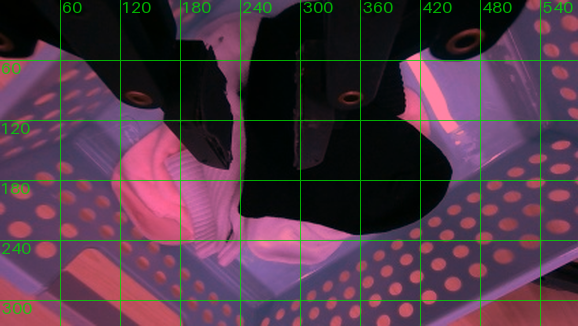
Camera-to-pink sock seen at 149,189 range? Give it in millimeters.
192 mm
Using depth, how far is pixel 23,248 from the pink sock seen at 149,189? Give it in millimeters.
67 mm
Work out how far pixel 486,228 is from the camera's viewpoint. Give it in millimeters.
174 mm
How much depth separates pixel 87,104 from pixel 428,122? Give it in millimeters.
28 mm
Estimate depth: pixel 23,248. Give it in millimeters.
140 mm
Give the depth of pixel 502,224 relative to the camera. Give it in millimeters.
170 mm
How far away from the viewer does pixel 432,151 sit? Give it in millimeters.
182 mm
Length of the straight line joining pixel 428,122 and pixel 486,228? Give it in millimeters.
72 mm
